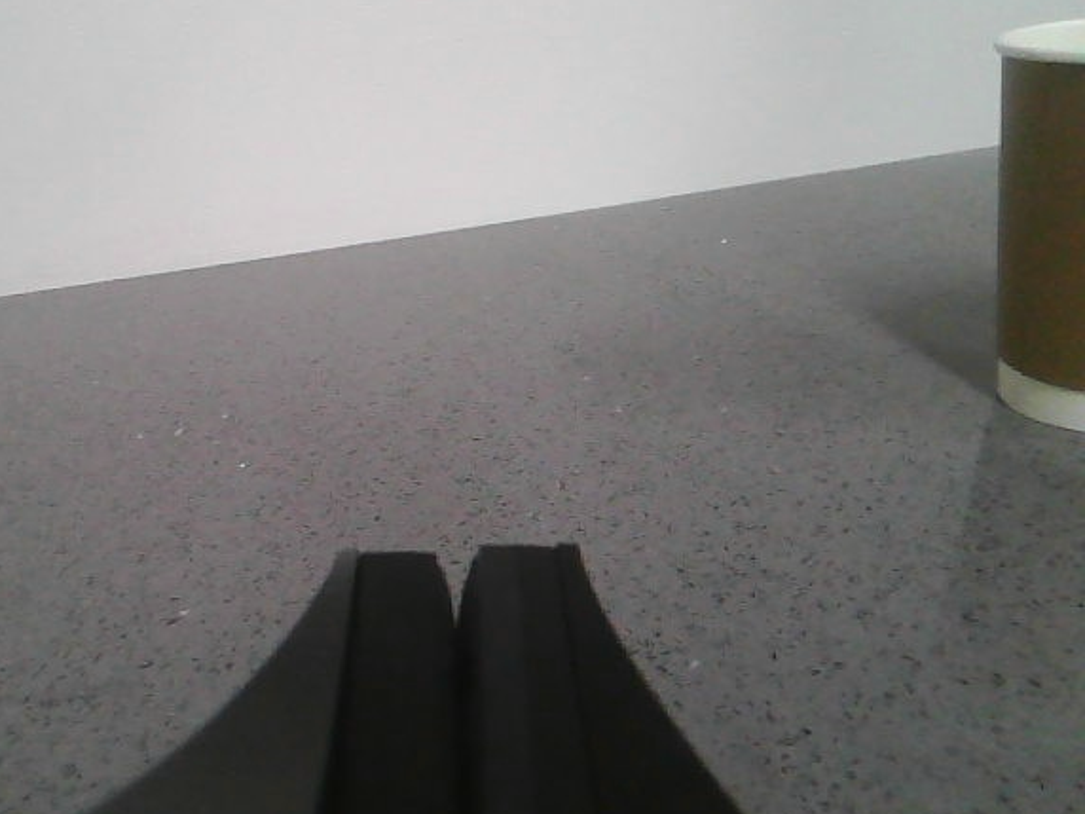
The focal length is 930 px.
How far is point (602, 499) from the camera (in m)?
0.32
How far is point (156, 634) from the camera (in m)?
0.29
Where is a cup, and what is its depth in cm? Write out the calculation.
Pixel: (1040, 236)
Edges: (1040, 25), (1040, 420)
Span in pixels = 420 − 25 = 395 px
True span ≈ 14.2 cm
Distance = focal length × true span ÷ span in pixels = 930 × 14.2 ÷ 395 = 33.4 cm
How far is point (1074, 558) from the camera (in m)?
0.27
